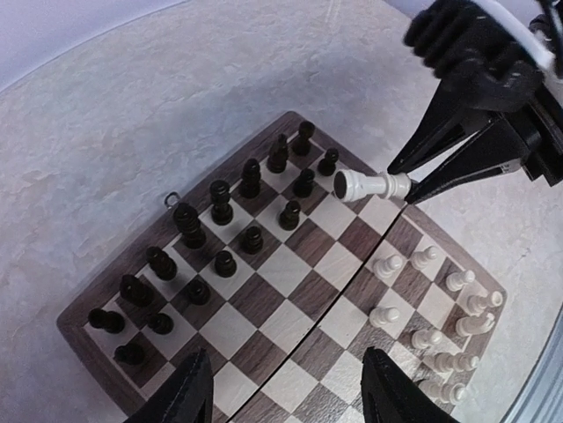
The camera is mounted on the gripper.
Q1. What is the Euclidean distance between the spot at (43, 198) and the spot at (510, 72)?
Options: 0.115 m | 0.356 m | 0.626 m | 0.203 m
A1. 0.356 m

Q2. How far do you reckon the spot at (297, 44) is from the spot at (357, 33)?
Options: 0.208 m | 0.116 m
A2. 0.116 m

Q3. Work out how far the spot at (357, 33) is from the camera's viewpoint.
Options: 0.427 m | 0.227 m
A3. 0.427 m

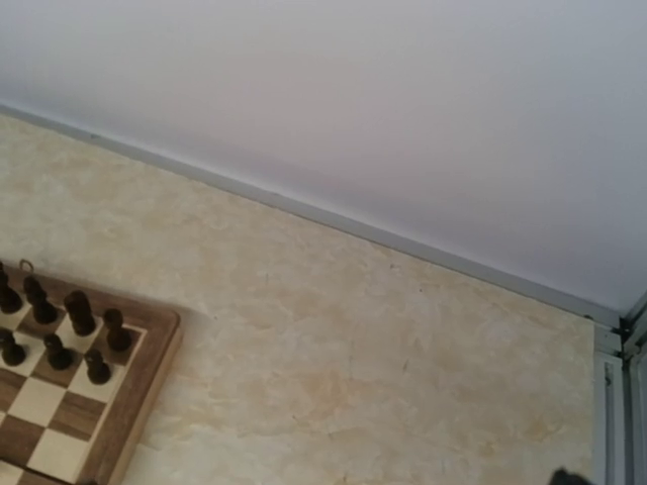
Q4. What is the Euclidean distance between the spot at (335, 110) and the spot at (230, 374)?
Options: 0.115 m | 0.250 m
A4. 0.250 m

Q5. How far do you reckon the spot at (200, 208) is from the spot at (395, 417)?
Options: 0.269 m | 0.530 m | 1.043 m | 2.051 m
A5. 0.269 m

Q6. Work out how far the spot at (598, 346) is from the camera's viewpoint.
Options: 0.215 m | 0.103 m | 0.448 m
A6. 0.448 m

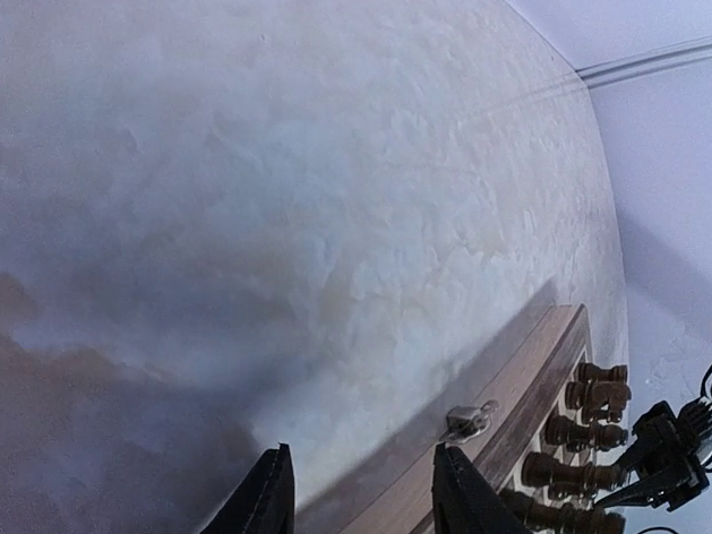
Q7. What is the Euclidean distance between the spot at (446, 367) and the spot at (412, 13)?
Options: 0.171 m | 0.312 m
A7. 0.171 m

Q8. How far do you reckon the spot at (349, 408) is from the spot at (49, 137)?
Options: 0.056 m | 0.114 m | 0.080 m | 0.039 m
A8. 0.114 m

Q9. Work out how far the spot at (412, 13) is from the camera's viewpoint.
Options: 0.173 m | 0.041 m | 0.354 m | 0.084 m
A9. 0.173 m

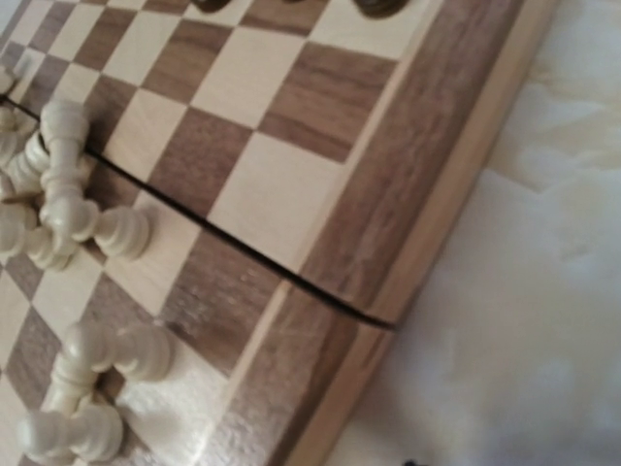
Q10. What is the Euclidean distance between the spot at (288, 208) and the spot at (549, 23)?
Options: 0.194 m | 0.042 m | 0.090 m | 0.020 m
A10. 0.090 m

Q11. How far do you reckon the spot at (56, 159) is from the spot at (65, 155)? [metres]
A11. 0.003 m

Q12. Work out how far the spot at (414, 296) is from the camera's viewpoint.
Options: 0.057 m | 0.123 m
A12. 0.123 m

